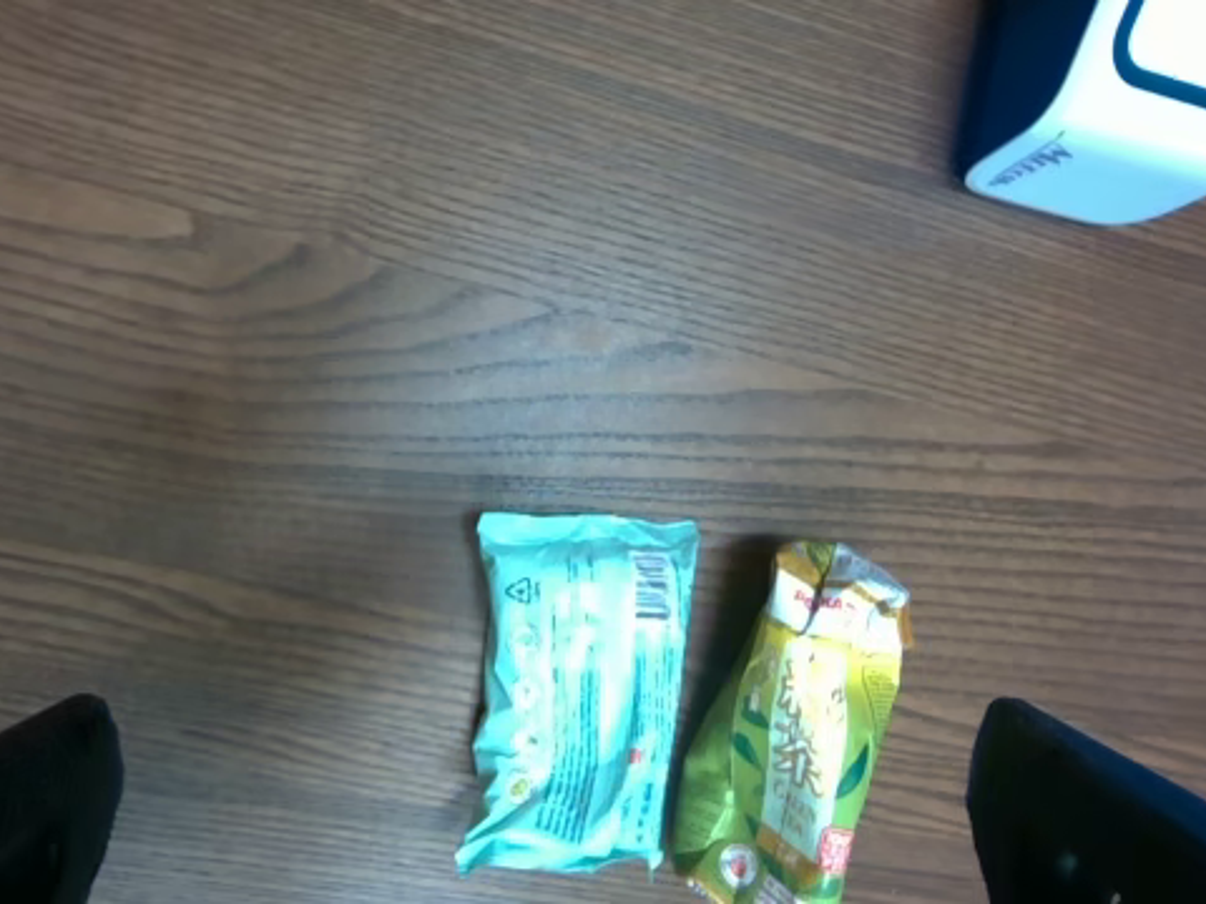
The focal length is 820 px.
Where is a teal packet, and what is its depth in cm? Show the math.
Position in the image: (589, 573)
Edge pixels: (485, 690), (678, 704)
Span in the image = √((678 − 485)² + (704 − 690)²) = 194 px
Real span ≈ 6.9 cm
Distance = focal length × real span ÷ span in the image = 820 × 6.9 ÷ 194 = 29.2 cm
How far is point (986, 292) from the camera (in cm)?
34.1
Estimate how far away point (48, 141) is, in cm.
27.3
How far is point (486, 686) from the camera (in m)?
0.307
